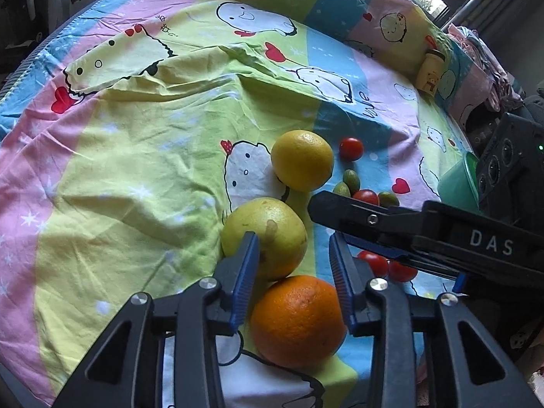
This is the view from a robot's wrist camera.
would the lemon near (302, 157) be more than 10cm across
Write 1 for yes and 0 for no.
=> 0
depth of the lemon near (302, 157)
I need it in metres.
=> 0.189
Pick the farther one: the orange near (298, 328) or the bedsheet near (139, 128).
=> bedsheet
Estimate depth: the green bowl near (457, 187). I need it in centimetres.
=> 26.6
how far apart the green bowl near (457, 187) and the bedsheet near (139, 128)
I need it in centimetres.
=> 37.3
